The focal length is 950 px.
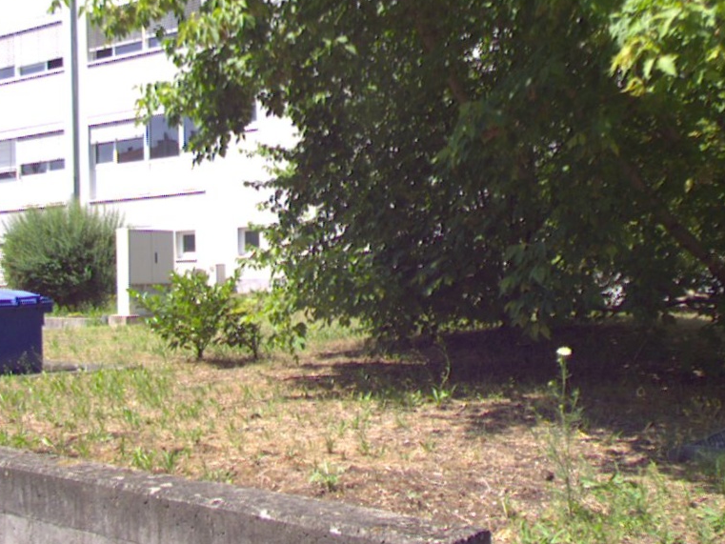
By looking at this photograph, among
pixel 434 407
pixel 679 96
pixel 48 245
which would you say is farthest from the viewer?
pixel 48 245

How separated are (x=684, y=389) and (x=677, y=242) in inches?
41.3

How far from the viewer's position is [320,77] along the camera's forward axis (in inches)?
236

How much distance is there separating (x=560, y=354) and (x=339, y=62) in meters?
3.21

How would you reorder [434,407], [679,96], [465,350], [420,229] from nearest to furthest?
1. [679,96]
2. [434,407]
3. [420,229]
4. [465,350]

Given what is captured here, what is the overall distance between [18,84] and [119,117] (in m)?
4.35

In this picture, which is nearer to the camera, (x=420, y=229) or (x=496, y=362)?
(x=420, y=229)

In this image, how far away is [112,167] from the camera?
25.8m

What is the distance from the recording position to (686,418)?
4508 millimetres

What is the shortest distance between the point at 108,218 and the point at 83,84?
22.5ft

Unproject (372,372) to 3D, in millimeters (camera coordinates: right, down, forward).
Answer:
(59, 669, 6561)

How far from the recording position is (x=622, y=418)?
14.8ft

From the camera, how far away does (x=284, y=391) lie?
6.00 meters

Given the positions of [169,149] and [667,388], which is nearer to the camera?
[667,388]

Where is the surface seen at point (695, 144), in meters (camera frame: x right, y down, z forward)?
(1.67, -0.62, 4.93)

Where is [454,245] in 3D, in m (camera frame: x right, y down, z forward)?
(0.57, -0.16, 6.06)

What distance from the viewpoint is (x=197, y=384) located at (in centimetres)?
628

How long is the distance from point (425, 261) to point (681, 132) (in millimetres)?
1906

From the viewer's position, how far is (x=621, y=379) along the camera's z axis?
20.2ft

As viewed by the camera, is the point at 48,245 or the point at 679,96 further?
the point at 48,245

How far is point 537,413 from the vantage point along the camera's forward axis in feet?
15.4

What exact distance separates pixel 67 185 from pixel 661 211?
23.6 m

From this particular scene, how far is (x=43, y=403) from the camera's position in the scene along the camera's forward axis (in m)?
5.42
